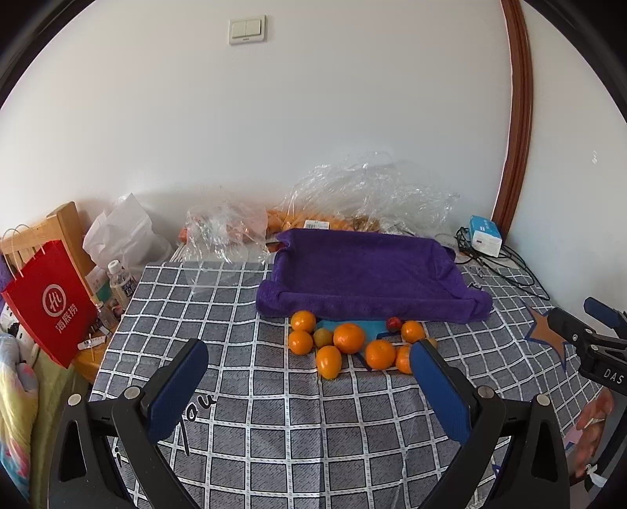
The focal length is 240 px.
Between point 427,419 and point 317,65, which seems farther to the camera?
point 317,65

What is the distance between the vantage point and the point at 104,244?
419 millimetres

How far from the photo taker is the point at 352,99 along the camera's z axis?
1.503ft

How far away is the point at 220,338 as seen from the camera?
1.022ft

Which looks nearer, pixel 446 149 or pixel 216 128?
pixel 216 128

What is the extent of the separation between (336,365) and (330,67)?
1.966 feet

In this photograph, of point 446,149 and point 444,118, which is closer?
point 444,118

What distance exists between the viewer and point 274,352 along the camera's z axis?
0.978ft

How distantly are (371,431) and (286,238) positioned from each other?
1.203 feet

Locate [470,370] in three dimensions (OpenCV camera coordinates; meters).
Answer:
(0.228, 0.140, 0.266)

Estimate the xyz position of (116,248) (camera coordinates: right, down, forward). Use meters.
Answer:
(-0.468, -0.057, 0.443)

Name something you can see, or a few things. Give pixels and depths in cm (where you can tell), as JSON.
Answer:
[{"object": "small greenish-brown fruit", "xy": [323, 337], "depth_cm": 30.5}, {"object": "purple towel-lined tray", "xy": [372, 269], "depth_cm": 44.4}, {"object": "small red fruit", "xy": [394, 323], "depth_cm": 32.4}, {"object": "small clear bottle", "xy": [120, 282]}, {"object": "grey checked tablecloth", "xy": [243, 313], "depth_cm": 35.3}, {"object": "white round logo", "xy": [50, 303]}]

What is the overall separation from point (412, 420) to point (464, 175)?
26.21 inches

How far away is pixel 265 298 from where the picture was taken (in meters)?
0.338

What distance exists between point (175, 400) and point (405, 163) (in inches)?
25.86

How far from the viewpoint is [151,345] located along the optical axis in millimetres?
283

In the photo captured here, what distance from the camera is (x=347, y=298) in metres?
0.338

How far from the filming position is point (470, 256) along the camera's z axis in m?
0.515
